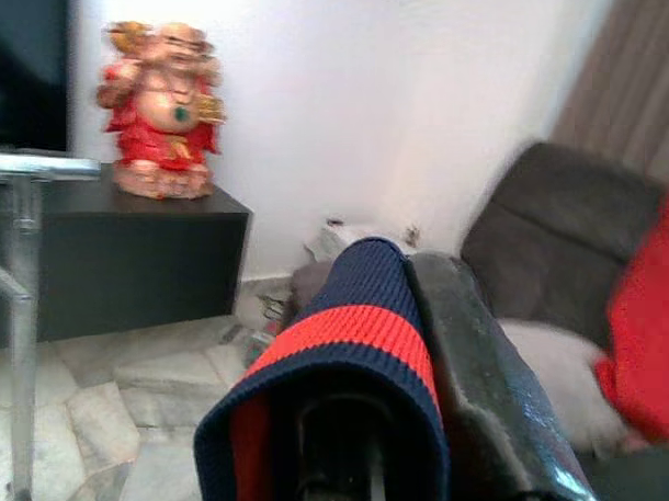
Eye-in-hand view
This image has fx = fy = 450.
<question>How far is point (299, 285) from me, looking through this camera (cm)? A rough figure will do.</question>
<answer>approx. 92 centimetres</answer>
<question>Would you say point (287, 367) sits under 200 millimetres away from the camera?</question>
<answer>yes</answer>
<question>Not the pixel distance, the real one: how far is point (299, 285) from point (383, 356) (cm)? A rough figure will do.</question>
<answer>approx. 85 centimetres</answer>
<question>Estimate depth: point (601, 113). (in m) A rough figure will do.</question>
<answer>approx. 1.39 metres</answer>
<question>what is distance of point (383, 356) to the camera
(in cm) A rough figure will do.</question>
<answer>approx. 7 centimetres</answer>
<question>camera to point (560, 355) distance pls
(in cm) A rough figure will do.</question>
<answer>approx. 85 centimetres</answer>
